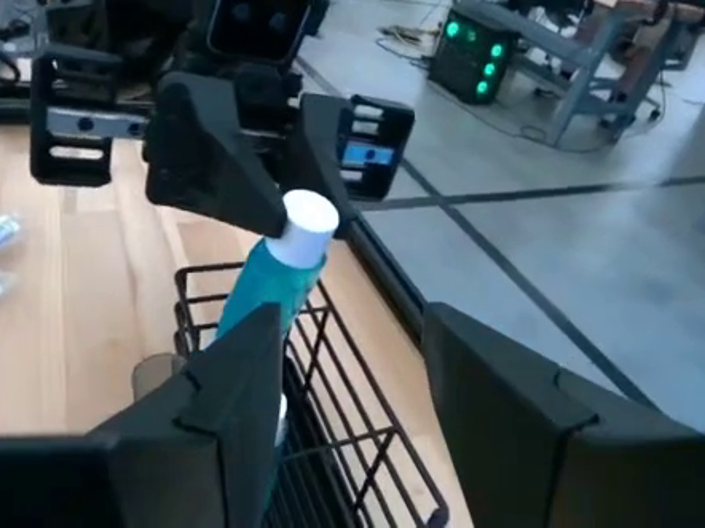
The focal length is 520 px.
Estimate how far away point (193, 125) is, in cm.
21.3
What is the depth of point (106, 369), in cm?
32.5
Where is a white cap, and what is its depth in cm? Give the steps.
Location: (315, 219)
Endpoints: (290, 265), (317, 193)
Apparent size = √((317 - 290)² + (265 - 193)²) = 77 px
Physical size ≈ 2.8 cm
Distance = focal length · physical size / apparent size = 520 · 2.8 / 77 = 18.9 cm
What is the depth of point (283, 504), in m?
0.27
